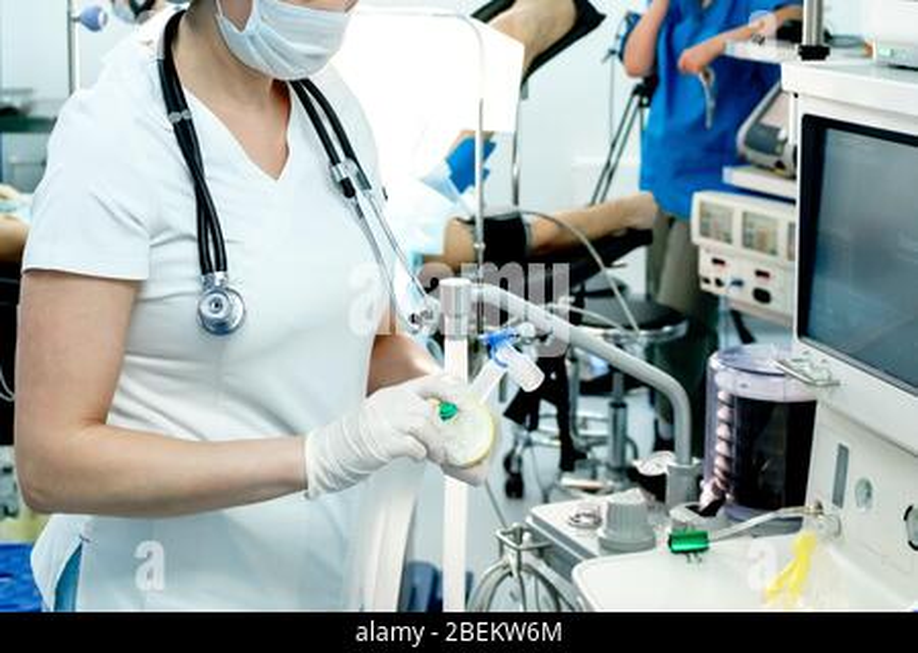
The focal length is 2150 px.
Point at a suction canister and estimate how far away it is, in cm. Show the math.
Position in the image: (755, 433)
Edge pixels: (753, 345), (757, 513)
Size in pixels = √((757 - 753)² + (513 - 345)²) = 168 px
Real size ≈ 22.7 cm
Depth = focal length · real size / size in pixels = 2150 · 22.7 / 168 = 290.5 cm
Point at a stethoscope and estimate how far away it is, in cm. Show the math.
Position in the image: (209, 225)
Edge pixels: (160, 78), (417, 331)
Size in pixels = √((417 - 160)² + (331 - 78)²) = 361 px
Real size ≈ 41.2 cm
Depth = focal length · real size / size in pixels = 2150 · 41.2 / 361 = 245.4 cm
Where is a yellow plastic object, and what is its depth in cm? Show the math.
Position in the image: (794, 572)
Edge pixels: (772, 603), (812, 533)
Size in pixels = √((812 - 772)² + (603 - 533)²) = 81 px
Real size ≈ 9.9 cm
Depth = focal length · real size / size in pixels = 2150 · 9.9 / 81 = 262.8 cm
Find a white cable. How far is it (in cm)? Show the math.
Position in the image: (594, 258)
Edge pixels: (529, 209), (639, 331)
Size in pixels = √((639 - 529)² + (331 - 209)²) = 164 px
Real size ≈ 34.0 cm
Depth = focal length · real size / size in pixels = 2150 · 34.0 / 164 = 445.7 cm
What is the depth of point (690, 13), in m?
4.800
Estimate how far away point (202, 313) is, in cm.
242.5
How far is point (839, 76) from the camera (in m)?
2.571
